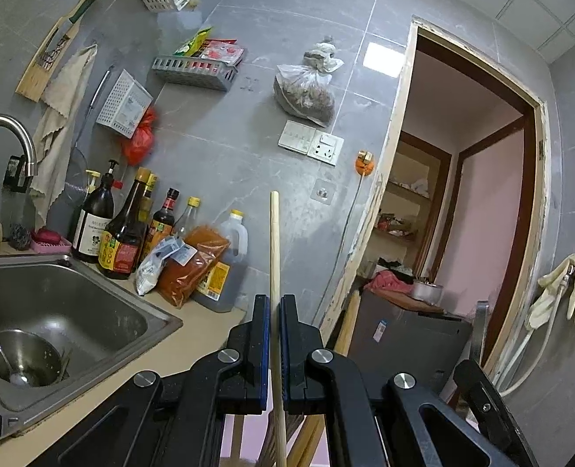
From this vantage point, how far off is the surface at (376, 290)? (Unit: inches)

Approximately 54.2 in

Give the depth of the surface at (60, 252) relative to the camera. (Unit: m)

Approximately 0.476 m

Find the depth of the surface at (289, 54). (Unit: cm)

Approximately 74.2 cm

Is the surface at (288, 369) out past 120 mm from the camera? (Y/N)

N

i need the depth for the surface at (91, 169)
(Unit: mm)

Approximately 591 mm

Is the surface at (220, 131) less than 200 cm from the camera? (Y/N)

Y

